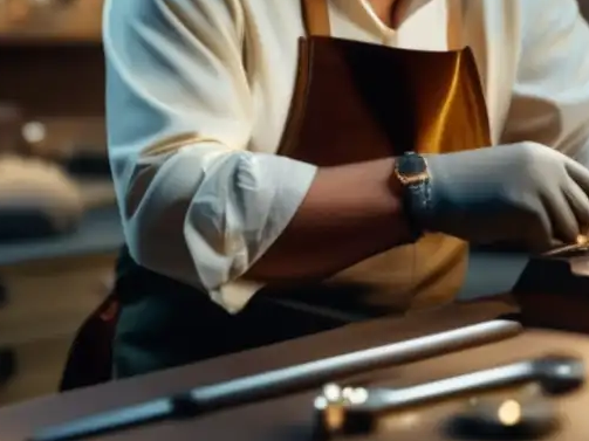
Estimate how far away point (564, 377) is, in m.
1.416
